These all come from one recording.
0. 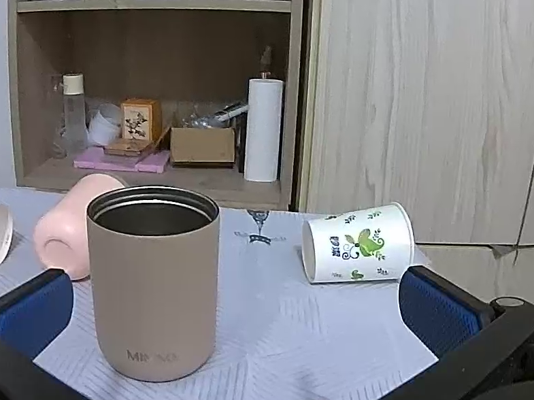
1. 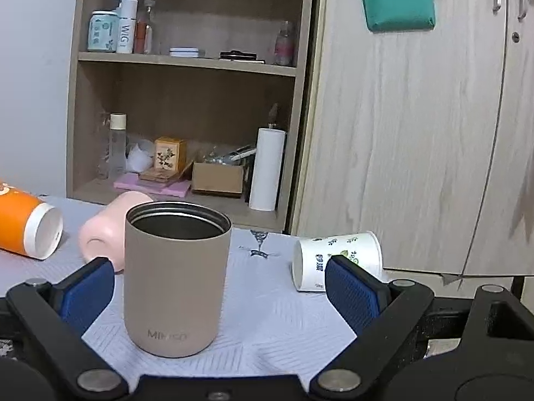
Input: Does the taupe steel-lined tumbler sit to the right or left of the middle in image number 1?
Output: left
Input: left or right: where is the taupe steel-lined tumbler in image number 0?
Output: left
